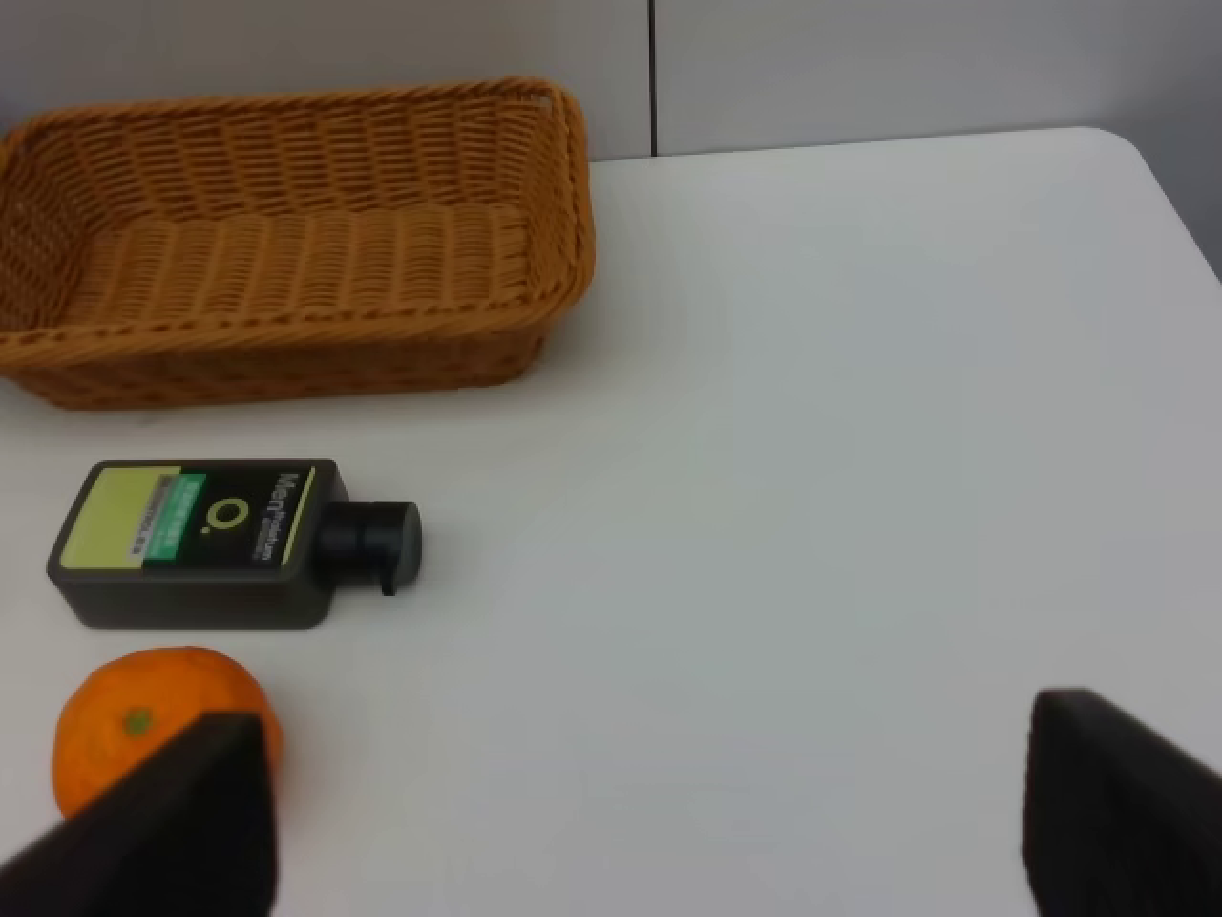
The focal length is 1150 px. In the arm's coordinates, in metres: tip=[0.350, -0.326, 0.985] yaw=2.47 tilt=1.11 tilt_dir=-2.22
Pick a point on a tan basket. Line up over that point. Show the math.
Tan basket: at (289, 352)
Going straight down, the gripper lands: below the picture
Gap right in the picture ~ -0.155 m
Gap up in the picture ~ 0.311 m
Picture right, in the arm's axes = (cos(yaw), sin(yaw)) = (cos(2.47), sin(2.47)) = (-0.783, 0.622)
Picture up, in the arm's axes = (-sin(yaw), cos(yaw)) = (-0.622, -0.783)
Move = gap right * picture right + gap up * picture up = -0.155 * (-0.783, 0.622) + 0.311 * (-0.622, -0.783) = (-0.072, -0.340) m
Target = tip + move = (0.350, -0.326) + (-0.072, -0.340) = (0.278, -0.666) m
Distance to move = sqrt((-0.072)**2 + (-0.340)**2) = 0.348 m
Lined up already (within 0.02 m)? 0.348 >= 0.02, so no
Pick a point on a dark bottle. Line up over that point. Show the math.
Dark bottle: at (201, 545)
Going straight down, the gripper lands: below the picture
Gap right in the picture ~ -0.169 m
Gap up in the picture ~ 0.204 m
Picture right, in the arm's axes = (cos(yaw), sin(yaw)) = (cos(2.47), sin(2.47)) = (-0.783, 0.622)
Picture up, in the arm's axes = (-sin(yaw), cos(yaw)) = (-0.622, -0.783)
Move = gap right * picture right + gap up * picture up = -0.169 * (-0.783, 0.622) + 0.204 * (-0.622, -0.783) = (0.005, -0.265) m
Target = tip + move = (0.350, -0.326) + (0.005, -0.265) = (0.355, -0.591) m
Distance to move = sqrt(0.005**2 + (-0.265)**2) = 0.265 m
Lined up already (within 0.02 m)? 0.265 >= 0.02, so no
